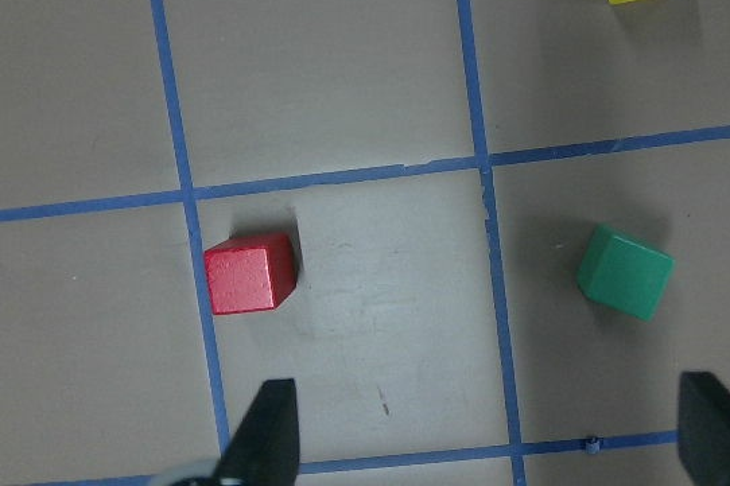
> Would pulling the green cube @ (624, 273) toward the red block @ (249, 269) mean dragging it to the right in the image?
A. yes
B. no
B
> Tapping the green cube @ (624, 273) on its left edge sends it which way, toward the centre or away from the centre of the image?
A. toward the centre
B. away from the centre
B
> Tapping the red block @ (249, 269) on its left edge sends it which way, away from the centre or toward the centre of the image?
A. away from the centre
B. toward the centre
B
